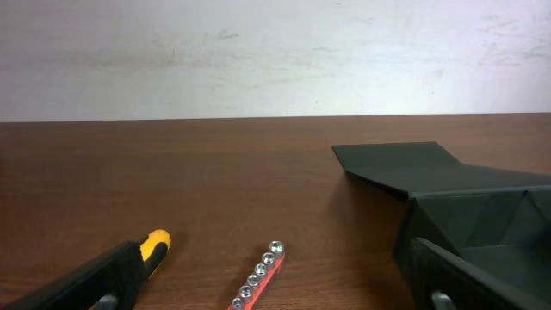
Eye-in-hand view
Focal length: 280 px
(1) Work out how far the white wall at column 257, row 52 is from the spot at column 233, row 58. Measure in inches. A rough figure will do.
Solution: 2
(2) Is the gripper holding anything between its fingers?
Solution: No, there is nothing gripped between the fingers.
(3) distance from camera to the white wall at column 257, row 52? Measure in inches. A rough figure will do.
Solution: 22
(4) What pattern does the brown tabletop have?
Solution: Wood grain
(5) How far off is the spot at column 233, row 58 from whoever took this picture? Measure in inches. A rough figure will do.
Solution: 22
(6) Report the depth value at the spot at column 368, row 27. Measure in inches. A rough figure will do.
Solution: 21
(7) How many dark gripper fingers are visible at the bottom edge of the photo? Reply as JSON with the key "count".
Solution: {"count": 2}
